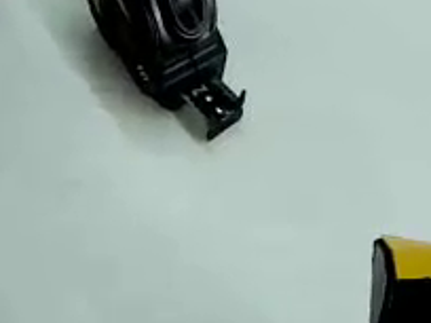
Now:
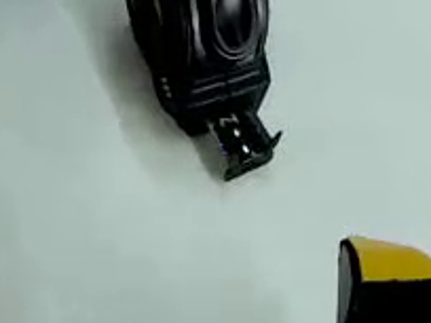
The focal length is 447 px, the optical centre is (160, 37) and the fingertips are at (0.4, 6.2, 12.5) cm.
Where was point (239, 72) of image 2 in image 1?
[201, 48]
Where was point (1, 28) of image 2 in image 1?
out of view
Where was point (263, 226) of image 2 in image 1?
[247, 172]
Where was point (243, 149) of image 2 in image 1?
[218, 111]
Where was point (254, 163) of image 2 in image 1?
[229, 121]
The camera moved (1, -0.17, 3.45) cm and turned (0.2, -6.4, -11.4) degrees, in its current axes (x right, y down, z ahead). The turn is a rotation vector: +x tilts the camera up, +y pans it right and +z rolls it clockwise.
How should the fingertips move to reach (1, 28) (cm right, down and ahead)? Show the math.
In image 1: out of view, so can't triangulate
Estimated depth ≈ 24.6 cm
Right of the camera ≈ -9.2 cm
Down from the camera ≈ -0.5 cm
Offset = (right, down, depth) − fingertips = (-9.2, -0.5, 24.6) − (0.4, 6.2, 12.5) = (-9.6, -6.7, 12.1) cm
If I closed now, would that point be between the fingertips? no
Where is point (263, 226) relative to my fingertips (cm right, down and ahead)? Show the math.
In image 1: (247, 172)
Lens distortion: too large to triangulate
Estimated depth ≈ 17.0 cm
Right of the camera ≈ 4.3 cm
Down from the camera ≈ 7.9 cm
Offset = (right, down, depth) − fingertips = (4.3, 7.9, 17.0) − (0.4, 6.2, 12.5) = (3.9, 1.7, 4.5) cm
If I closed now, would that point be between the fingertips? no
